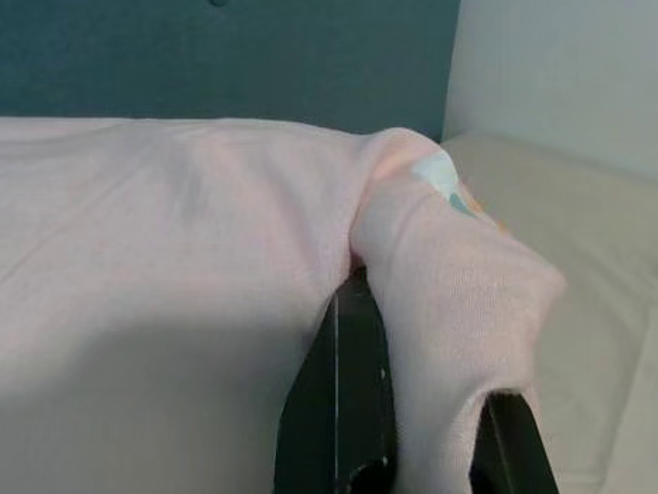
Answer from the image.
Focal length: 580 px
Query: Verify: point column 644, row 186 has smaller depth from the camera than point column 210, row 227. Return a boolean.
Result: False
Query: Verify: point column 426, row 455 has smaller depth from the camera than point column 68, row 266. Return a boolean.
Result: True
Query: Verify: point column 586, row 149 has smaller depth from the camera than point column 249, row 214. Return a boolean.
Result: False
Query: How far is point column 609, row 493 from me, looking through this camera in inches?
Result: 18 inches.
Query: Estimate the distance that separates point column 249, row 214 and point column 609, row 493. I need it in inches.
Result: 18 inches.
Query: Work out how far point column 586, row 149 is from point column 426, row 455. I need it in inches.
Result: 34 inches.
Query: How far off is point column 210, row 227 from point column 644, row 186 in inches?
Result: 33 inches.
